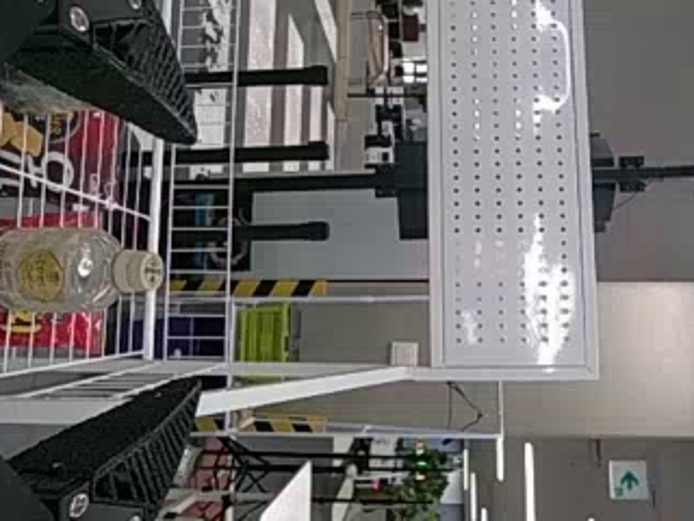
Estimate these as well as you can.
nearer the camera? the point at (569, 40) or the cream cap
the cream cap
Checking: how far is the round yellowish label from my camera right now?
Approximately 331 mm.
